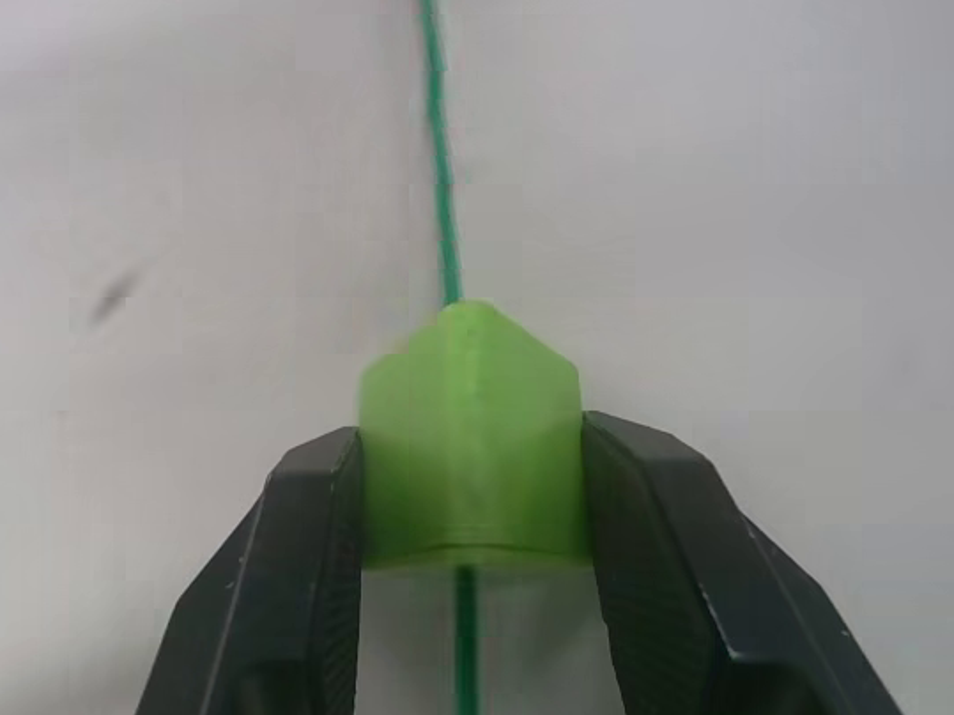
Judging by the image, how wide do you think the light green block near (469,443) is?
29 mm.

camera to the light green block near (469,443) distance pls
81 mm.

